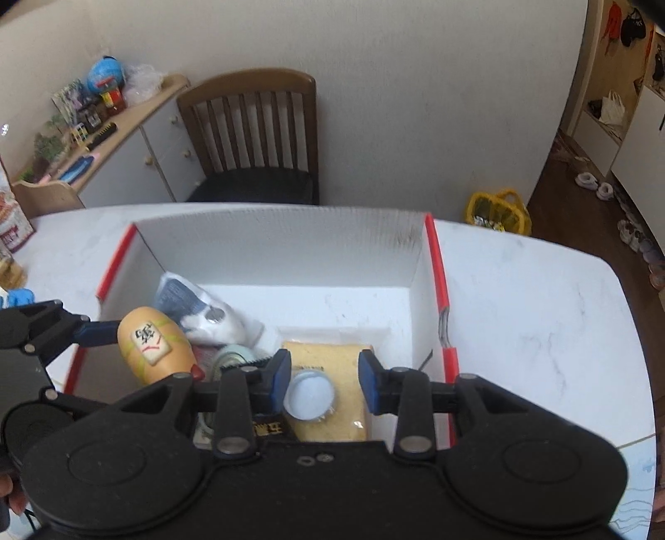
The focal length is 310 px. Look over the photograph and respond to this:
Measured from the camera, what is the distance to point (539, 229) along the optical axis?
138.9 centimetres

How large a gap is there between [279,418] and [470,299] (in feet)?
0.764

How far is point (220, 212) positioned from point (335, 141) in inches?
34.52

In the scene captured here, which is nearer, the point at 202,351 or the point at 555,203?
the point at 202,351

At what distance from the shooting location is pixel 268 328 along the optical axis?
305 millimetres

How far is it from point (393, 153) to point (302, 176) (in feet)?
1.112

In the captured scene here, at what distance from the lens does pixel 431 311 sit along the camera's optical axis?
0.213m

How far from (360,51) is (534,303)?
2.745 feet

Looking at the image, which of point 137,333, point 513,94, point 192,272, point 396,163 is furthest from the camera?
point 396,163

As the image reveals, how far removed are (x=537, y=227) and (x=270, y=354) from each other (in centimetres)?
169.5

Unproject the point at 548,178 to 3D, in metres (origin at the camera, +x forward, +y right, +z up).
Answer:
(1.653, 1.557, 0.732)

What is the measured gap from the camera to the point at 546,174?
1.680 m

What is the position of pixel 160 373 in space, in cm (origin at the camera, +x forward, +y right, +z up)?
(17.1, -10.5, -5.8)

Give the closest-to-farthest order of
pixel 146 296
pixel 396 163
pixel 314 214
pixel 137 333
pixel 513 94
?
1. pixel 137 333
2. pixel 314 214
3. pixel 146 296
4. pixel 513 94
5. pixel 396 163

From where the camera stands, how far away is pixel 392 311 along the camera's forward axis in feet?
1.007

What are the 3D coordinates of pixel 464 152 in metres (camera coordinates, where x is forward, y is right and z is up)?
(0.962, 0.501, 0.470)

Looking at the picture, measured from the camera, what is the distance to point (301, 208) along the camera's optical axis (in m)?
0.245

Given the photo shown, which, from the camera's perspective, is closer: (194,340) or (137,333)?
(137,333)

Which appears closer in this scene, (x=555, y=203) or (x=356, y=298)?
(x=356, y=298)

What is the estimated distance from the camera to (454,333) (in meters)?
0.289

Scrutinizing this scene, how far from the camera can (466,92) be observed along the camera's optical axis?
2.535ft

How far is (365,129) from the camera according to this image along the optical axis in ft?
3.120

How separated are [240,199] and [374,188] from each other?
0.523 metres
